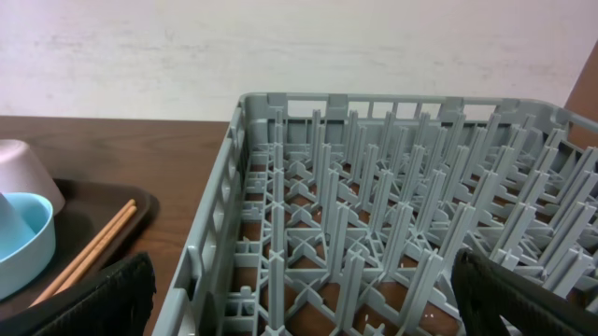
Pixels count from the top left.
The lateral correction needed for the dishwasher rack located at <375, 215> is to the right.
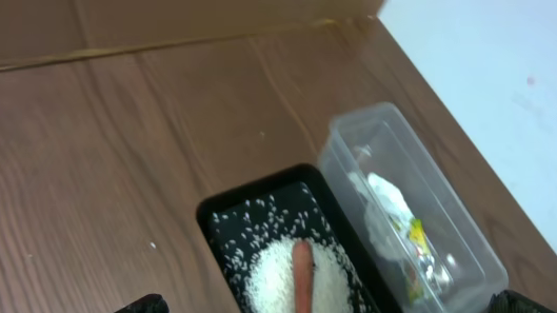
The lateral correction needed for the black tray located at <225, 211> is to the left.
